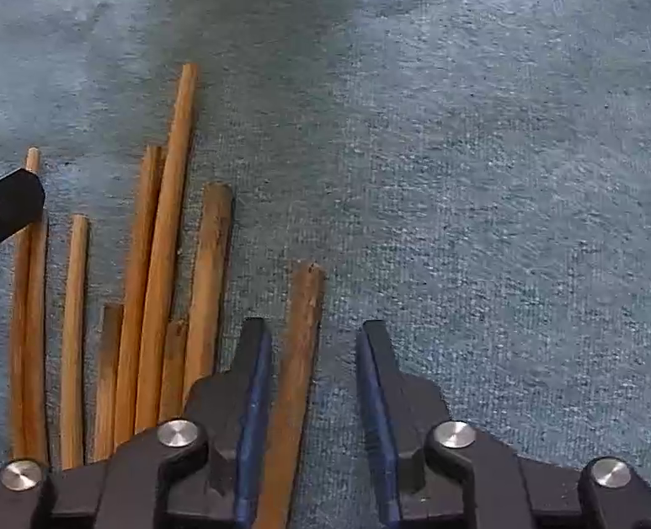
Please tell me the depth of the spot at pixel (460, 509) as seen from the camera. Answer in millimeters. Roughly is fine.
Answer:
~71 mm
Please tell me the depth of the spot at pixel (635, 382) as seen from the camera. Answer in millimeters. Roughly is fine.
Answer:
~111 mm
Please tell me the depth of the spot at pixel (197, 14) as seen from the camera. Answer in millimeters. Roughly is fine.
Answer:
~161 mm
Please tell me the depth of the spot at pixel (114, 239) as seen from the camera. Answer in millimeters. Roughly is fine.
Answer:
~156 mm
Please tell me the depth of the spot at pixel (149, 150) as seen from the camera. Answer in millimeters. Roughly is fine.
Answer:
~152 mm
